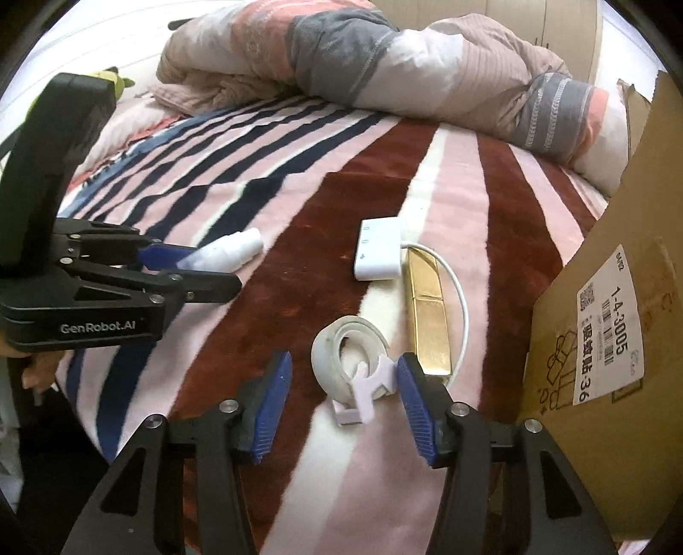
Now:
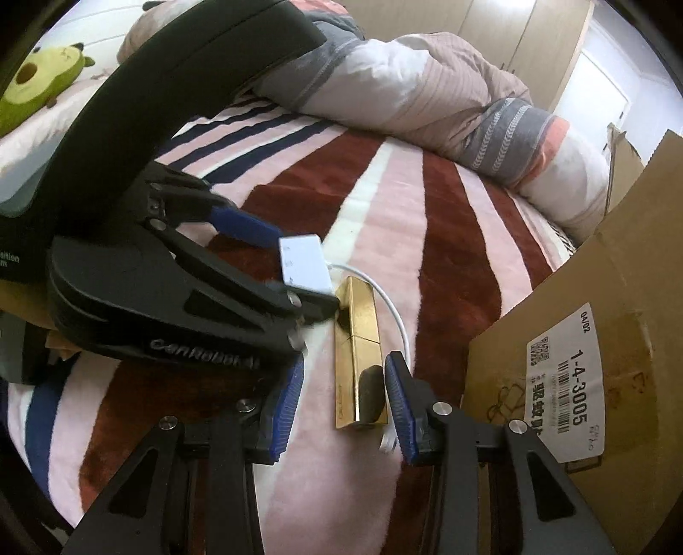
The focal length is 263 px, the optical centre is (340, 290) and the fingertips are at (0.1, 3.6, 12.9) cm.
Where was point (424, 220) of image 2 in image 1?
[486, 196]
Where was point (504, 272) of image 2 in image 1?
[564, 242]
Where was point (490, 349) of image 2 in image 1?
[548, 305]
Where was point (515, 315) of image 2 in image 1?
[567, 271]
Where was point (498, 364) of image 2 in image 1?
[555, 317]
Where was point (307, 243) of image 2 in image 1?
[386, 223]
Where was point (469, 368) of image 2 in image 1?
[533, 326]
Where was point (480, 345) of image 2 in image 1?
[541, 303]
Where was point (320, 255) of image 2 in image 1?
[397, 232]
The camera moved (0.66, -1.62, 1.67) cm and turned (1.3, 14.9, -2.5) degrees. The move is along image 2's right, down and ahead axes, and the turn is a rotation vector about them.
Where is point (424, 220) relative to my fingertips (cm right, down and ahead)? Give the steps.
Match in image 1: (486, 196)
Lens distortion: too large to triangulate
Depth by eye ≈ 24.5 cm
Right of the camera ≈ 8.4 cm
Down from the camera ≈ -7.0 cm
From the fingertips = (right, down, depth) − fingertips = (8.4, -7.0, 24.5) − (0.1, 3.6, 12.9) = (8.3, -10.6, 11.6) cm
Between the fingers? no
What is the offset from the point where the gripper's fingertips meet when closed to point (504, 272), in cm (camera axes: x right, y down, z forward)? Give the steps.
Match in image 1: (564, 242)
Lens distortion: too large to triangulate
Depth by eye ≈ 22.3 cm
Right of the camera ≈ 16.2 cm
Down from the camera ≈ -1.8 cm
From the fingertips = (right, down, depth) − fingertips = (16.2, -1.8, 22.3) − (0.1, 3.6, 12.9) = (16.1, -5.4, 9.4) cm
Between the fingers? no
